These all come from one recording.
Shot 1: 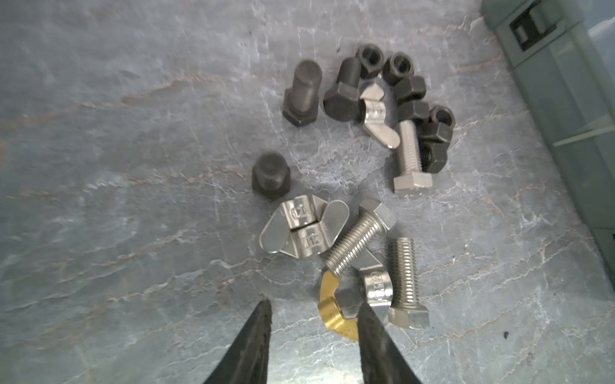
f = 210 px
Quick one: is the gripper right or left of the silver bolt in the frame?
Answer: left
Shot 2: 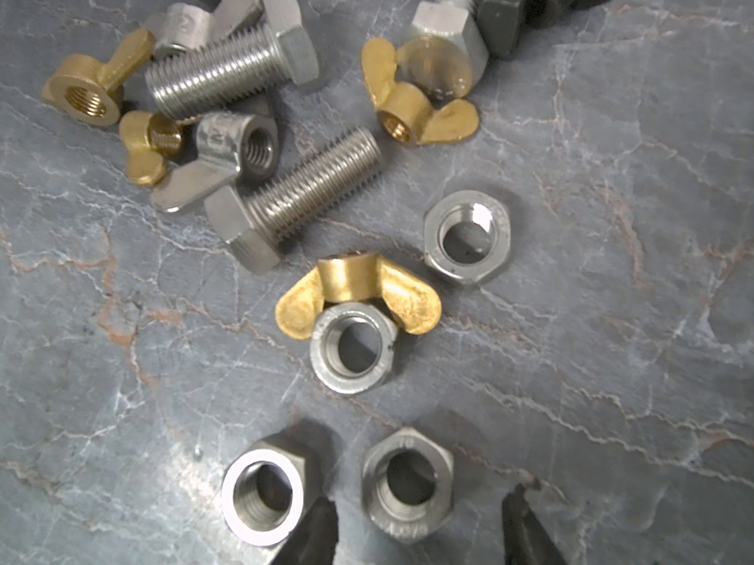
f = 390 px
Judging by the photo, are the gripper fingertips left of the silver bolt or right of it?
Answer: right
